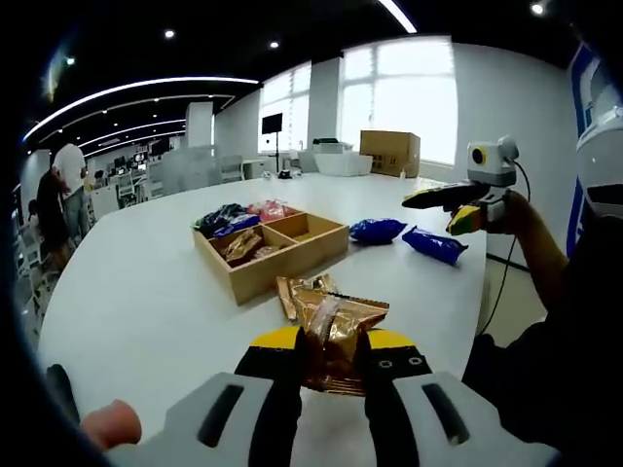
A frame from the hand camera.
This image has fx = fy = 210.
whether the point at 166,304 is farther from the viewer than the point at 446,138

No.

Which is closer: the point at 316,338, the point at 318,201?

The point at 316,338.

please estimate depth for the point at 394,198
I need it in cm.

76.6 cm.

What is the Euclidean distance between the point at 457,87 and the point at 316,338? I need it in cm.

272.9 cm.

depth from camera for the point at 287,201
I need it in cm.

65.2 cm.

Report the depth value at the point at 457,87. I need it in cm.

154.0 cm.

